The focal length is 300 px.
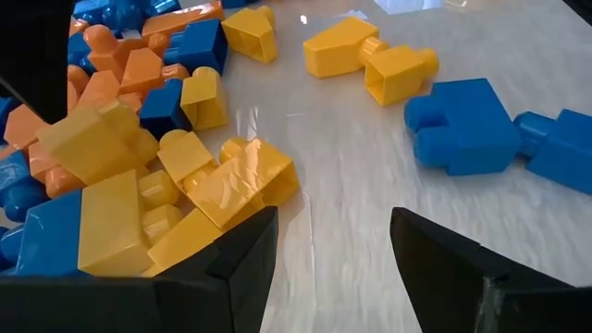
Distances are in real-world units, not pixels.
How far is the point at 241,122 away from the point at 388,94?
0.422 ft

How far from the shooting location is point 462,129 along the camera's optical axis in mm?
192

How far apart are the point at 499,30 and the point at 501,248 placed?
9.30 inches

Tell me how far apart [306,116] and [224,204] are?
0.388 feet

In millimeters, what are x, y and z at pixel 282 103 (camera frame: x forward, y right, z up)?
(278, -15, 62)

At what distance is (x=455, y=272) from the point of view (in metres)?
0.065

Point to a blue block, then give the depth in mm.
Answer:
(462, 129), 192 mm

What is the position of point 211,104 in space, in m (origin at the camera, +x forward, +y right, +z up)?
(0.253, -0.074, 0.055)

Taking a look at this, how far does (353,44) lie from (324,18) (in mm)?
116

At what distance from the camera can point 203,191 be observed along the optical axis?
0.191 metres

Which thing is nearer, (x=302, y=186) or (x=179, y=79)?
(x=302, y=186)

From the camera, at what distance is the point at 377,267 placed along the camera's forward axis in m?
0.180

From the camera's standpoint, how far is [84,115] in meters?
0.205

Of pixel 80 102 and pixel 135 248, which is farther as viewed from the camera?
pixel 80 102

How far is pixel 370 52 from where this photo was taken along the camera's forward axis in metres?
0.264

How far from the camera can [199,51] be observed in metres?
0.295

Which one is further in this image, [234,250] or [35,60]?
[35,60]

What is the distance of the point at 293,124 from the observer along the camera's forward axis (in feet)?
0.852
